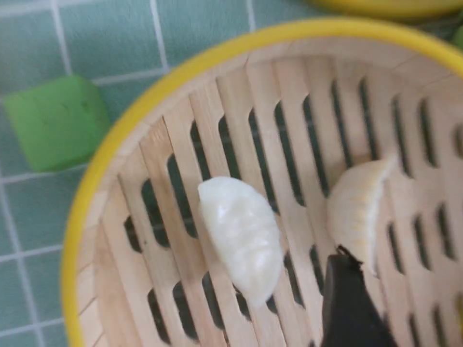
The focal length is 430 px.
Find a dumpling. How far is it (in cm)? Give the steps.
Position in the image: (237, 212)
Edges: (222, 177), (270, 296)
Span in the image = sqrt((270 - 222)^2 + (296 - 177)^2) = 128 px
Physical span: about 6.5 cm
Depth = focal length * physical span / span in the image = 430 * 6.5 / 128 = 21.8 cm
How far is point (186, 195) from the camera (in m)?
0.23
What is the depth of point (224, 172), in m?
0.23
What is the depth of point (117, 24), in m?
0.24
